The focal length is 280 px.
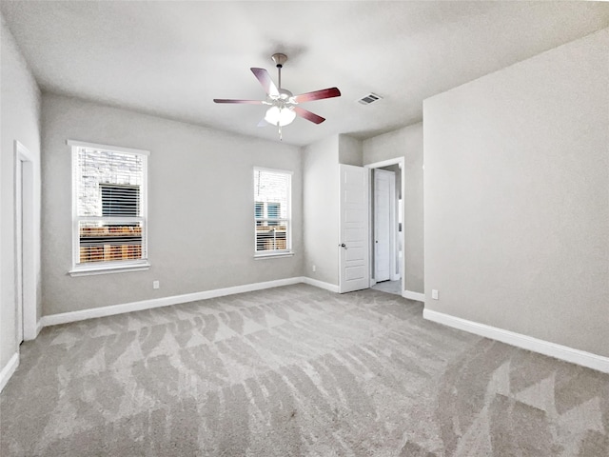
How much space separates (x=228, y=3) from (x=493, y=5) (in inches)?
79.7

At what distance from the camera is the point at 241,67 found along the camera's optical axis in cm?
300

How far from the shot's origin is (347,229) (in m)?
5.36

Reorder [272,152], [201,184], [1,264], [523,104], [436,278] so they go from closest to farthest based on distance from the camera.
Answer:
[1,264] → [523,104] → [436,278] → [201,184] → [272,152]

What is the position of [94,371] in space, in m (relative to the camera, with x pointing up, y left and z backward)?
(-1.27, 1.85, -2.51)

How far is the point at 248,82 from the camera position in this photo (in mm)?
3322

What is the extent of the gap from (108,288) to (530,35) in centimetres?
565

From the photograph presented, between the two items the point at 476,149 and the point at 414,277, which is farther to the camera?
the point at 414,277

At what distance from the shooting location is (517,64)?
2.96 metres

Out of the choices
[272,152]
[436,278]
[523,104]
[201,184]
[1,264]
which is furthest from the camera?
[272,152]

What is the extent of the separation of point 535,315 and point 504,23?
8.91 feet

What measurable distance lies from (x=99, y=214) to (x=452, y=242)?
4802 mm

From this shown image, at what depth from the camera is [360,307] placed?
438 cm

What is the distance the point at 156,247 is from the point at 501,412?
4559mm

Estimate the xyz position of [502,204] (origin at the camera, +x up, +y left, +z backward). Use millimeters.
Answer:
(264, -2159, -3094)

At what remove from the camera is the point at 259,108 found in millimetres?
4074

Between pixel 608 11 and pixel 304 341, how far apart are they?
3.92 metres

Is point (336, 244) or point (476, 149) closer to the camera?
point (476, 149)

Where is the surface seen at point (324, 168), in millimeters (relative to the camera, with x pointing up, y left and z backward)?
(1198, -387, -5637)

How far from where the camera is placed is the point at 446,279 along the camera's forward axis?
11.9ft

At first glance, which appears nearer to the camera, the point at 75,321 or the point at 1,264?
the point at 1,264

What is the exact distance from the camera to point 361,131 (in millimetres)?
5195

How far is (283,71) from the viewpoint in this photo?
313cm
